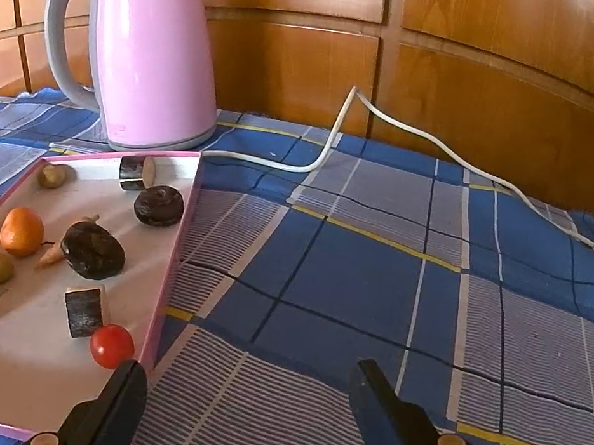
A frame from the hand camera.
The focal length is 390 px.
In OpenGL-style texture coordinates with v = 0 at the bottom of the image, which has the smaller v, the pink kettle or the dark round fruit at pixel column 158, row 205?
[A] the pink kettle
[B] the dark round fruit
B
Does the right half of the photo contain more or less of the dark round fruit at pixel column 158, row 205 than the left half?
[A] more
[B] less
B
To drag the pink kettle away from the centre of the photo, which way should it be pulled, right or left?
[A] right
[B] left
B
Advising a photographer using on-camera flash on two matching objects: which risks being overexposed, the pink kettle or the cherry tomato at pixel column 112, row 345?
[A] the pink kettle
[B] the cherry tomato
B
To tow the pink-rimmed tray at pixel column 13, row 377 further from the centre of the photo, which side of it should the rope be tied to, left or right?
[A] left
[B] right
A
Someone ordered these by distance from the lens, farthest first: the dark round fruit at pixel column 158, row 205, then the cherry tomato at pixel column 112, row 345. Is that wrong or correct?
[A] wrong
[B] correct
B
